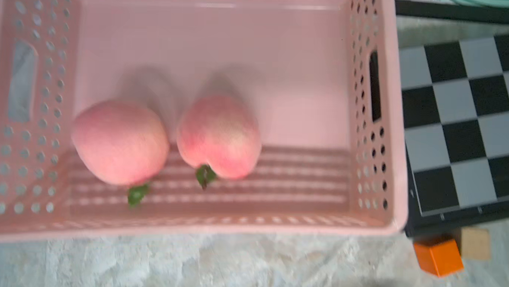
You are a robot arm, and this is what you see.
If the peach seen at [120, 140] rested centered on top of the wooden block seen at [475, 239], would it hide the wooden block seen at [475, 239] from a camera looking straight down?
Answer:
Yes.
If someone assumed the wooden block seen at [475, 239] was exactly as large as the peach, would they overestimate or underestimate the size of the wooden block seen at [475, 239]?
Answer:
Overestimate.
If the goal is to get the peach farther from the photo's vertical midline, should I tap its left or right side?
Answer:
Right.
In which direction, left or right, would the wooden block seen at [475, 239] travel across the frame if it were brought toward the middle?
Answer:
Left.
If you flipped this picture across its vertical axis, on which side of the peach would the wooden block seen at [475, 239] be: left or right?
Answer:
Left.
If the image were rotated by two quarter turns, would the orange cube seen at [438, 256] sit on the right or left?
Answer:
Left.
